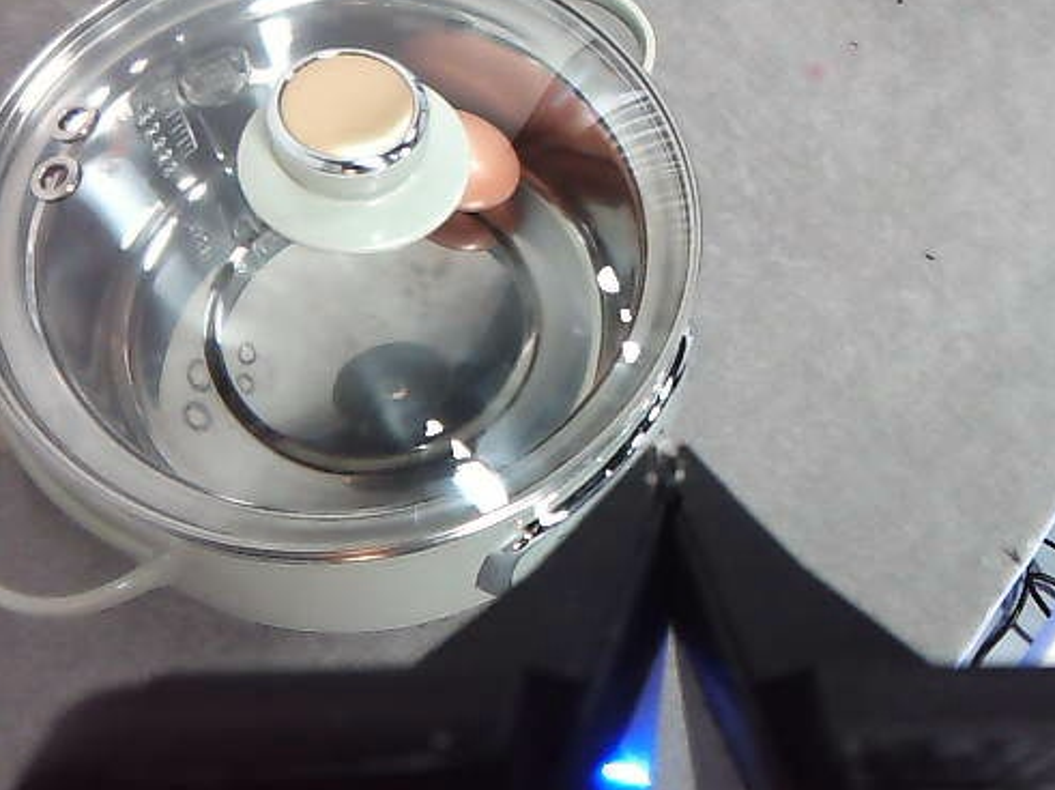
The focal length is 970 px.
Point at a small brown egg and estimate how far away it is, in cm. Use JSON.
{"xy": [495, 172], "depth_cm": 42.0}
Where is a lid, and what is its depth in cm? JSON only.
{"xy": [334, 217], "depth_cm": 29.9}
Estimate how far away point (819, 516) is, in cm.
46.7
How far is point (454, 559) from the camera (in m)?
0.316
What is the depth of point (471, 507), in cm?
29.5
